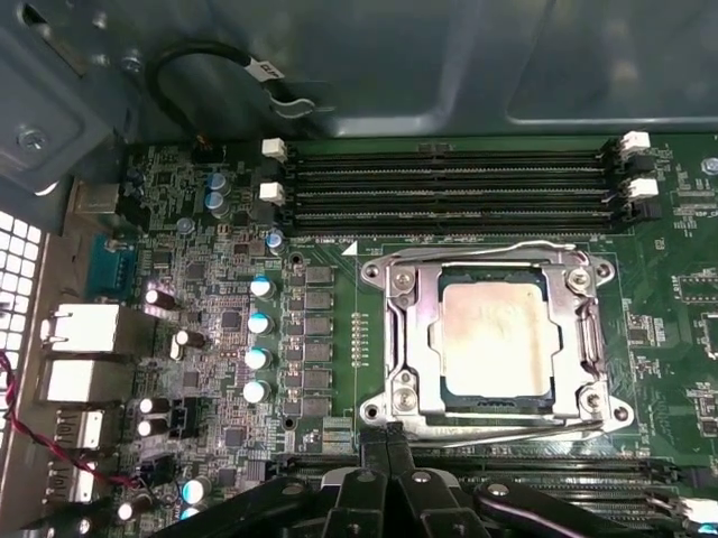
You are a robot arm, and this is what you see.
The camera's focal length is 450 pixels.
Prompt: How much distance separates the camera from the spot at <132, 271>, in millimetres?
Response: 189

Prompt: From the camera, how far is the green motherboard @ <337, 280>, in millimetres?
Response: 185

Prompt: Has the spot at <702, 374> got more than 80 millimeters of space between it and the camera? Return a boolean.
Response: true

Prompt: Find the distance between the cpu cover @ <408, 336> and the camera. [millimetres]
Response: 173

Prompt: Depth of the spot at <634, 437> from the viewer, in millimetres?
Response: 164

